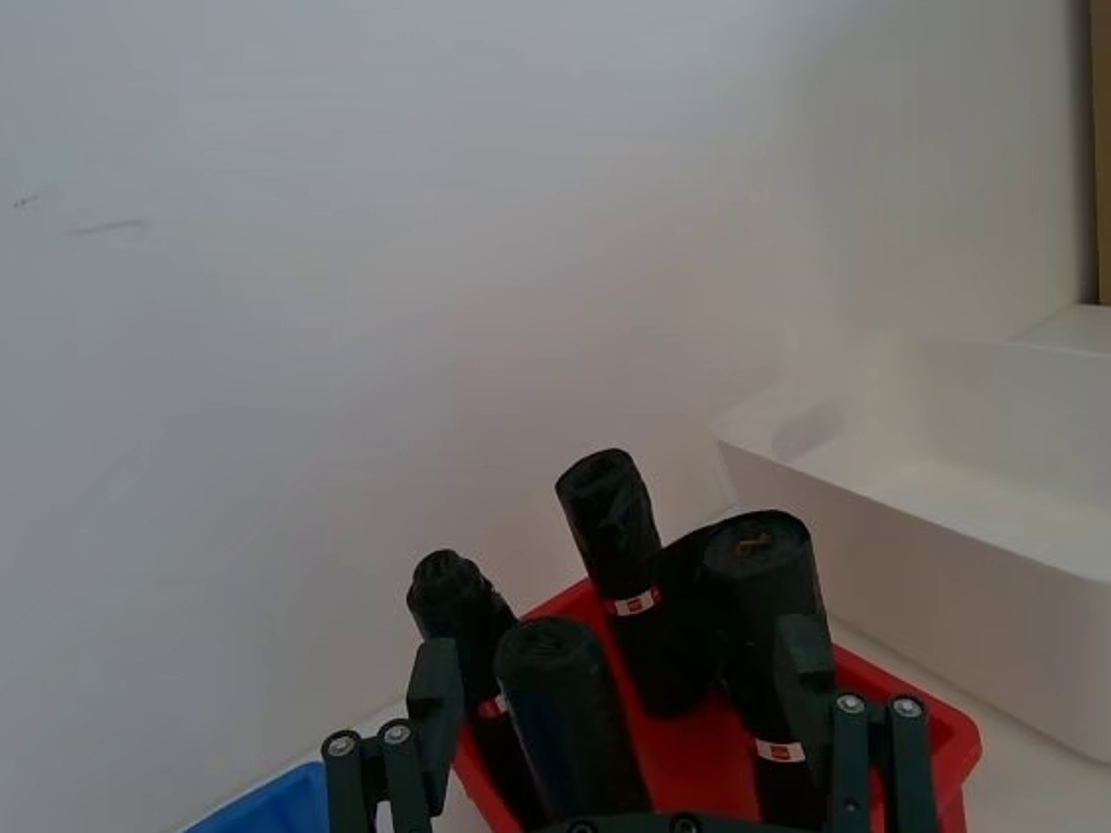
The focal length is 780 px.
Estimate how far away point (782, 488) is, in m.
0.47
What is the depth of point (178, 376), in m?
0.44
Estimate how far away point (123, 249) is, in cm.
42.0
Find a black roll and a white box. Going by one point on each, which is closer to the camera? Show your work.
Black roll: at (553, 674), depth ≈ 27.4 cm
White box: at (1005, 498), depth ≈ 54.4 cm
Depths: 27.4 < 54.4
Answer: black roll
